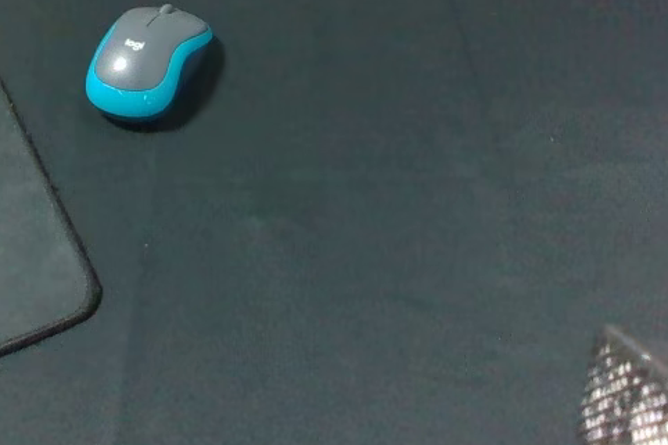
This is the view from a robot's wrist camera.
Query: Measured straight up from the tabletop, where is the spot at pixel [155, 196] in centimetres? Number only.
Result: 0.0
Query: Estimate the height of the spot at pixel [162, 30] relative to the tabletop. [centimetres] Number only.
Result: 4.0
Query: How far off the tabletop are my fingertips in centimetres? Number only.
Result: 25.1
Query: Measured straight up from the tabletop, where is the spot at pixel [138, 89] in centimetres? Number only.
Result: 3.0
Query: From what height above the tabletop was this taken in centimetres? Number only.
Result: 36.2
